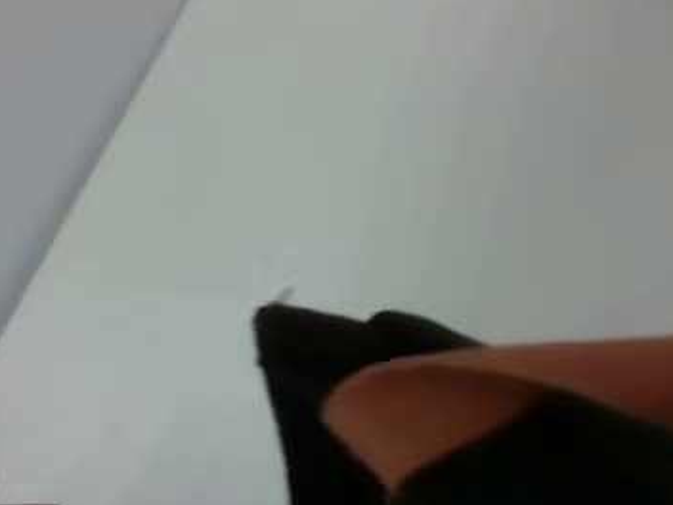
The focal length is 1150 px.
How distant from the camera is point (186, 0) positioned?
845mm

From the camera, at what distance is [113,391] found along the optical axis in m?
0.64

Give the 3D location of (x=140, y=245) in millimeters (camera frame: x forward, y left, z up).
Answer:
(699, 119, 4)

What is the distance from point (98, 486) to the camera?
0.61 metres

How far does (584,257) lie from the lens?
1.513 feet

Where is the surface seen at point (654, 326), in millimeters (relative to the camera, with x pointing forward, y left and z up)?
(424, -115, -27)

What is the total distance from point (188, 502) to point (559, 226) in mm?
222

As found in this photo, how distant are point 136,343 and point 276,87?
0.17 m

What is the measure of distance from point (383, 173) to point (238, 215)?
0.11 m

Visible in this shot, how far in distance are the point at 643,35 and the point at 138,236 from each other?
0.34 metres

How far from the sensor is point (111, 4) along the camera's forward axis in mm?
815

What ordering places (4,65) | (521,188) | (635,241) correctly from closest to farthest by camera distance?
(635,241) < (521,188) < (4,65)

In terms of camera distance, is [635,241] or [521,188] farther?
[521,188]

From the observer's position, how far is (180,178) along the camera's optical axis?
70.6 centimetres

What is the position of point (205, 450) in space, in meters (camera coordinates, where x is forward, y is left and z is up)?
(0.564, 0.064, -0.097)

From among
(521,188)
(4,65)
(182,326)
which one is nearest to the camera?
(521,188)

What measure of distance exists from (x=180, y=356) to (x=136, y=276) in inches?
3.50

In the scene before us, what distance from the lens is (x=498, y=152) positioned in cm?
52.6

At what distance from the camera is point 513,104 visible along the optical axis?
1.756 feet

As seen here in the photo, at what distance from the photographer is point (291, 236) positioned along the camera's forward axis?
601 mm

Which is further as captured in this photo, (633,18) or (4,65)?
(4,65)

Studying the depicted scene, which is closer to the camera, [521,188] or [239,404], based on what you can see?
[521,188]

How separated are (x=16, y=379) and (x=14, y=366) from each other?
0.01 metres
